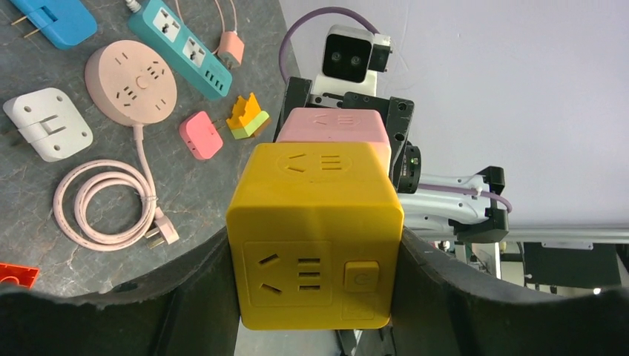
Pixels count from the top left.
Ranking the pink plug at pixel (197, 130) and the yellow cube adapter at pixel (315, 214) by distance from the camera, which comes out farther? pink plug
In the real world, how wide is the yellow cube adapter at pixel (315, 214)? Answer in cm. Number only. 5.4
Along the viewing direction, how far away is the pink cube at pixel (313, 125)? Answer in cm. Number only. 17.6
Using depth, how far is the yellow cube adapter at pixel (315, 214) from the pink cube at pixel (313, 125)? Answer in cm. Number only. 8.9
